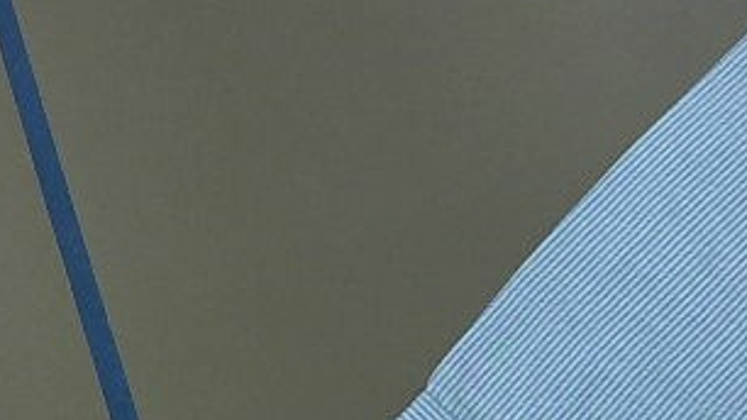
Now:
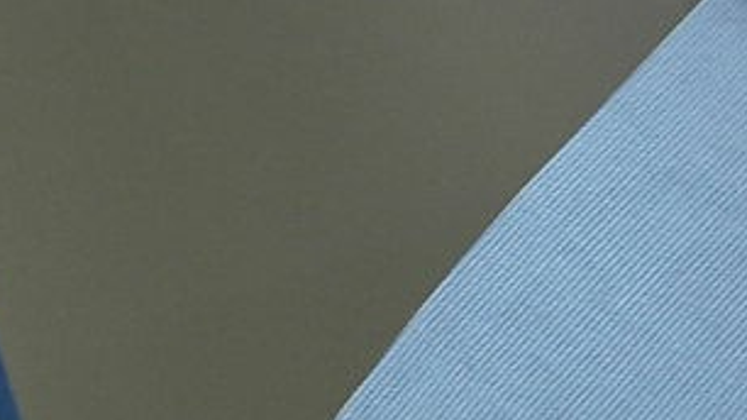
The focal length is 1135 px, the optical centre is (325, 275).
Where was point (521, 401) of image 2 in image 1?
[624, 362]
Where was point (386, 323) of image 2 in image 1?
[489, 279]
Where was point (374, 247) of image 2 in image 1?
[479, 202]
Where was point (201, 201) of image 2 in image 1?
[305, 150]
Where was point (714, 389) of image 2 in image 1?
out of view
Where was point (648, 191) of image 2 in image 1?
out of view
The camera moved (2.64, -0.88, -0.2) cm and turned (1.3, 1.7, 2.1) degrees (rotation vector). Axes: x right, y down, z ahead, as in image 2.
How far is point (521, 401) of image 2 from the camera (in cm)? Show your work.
Same point in image 1: (624, 362)
Lens distortion: small
Without the rotation = (624, 362) rotated by (-1.3, -1.7, -2.1) degrees = (592, 377)
Disparity in x = 592 - 521 = 71 px
Pixels from centre = 592 - 325 = 267 px
Depth = (focal length * move right - pixels from centre * move ahead) / disparity = (1135 * 2.64 - 267 * (-0.2)) / 71 = (2996.4 - (-53.4)) / 71 = 3049.8 / 71 = 43.0 cm
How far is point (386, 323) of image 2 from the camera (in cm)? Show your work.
Same point in image 1: (489, 279)
Lens distortion: small
Without the rotation = (489, 279) rotated by (-1.3, -1.7, -2.1) degrees = (455, 299)
Disparity in x = 455 - 386 = 69 px
Pixels from centre = 455 - 325 = 130 px
Depth = (focal length * move right - pixels from centre * move ahead) / disparity = (1135 * 2.64 - 130 * (-0.2)) / 69 = (2996.4 - (-26)) / 69 = 3022.4 / 69 = 43.8 cm
